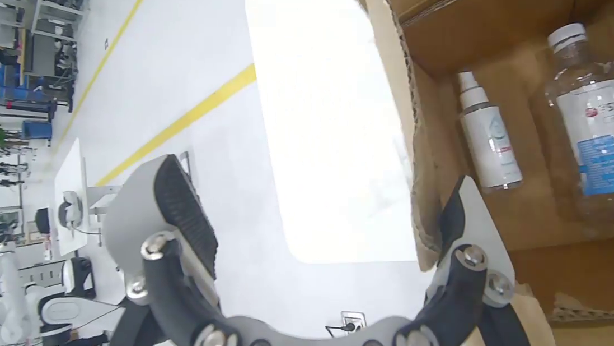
Looking at this picture, how long is the bottle located at (x=490, y=146), in metres? Digits only. 0.135
I want to know how far the bottle located at (x=490, y=146) is from the camera. [metres] Digits only. 0.276
